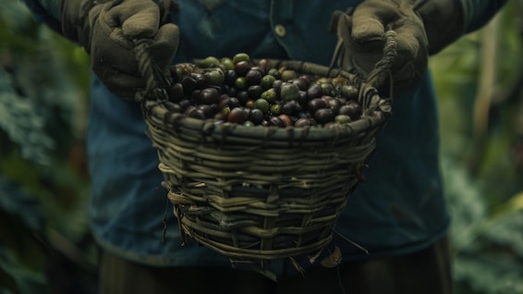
Depth to the work glove located at column 117, row 29, please. Roughly is fine. -> about 1.6m
Give me the depth of the woven basket. Roughly is fine. -> about 1.5m
How far off is the point at column 229, row 148 from whoever took this picture? Roughly is fine. -> about 1.4m
Depth estimate for the point at column 311, row 215, please. Roughly is fine. -> about 1.5m
Tell me the distance from the viewpoint to the point at column 236, row 116. Roughly is fine. -> about 1.6m
How far from the camera would you say the point at column 319, row 36 is? Roughly is fine. -> about 1.8m
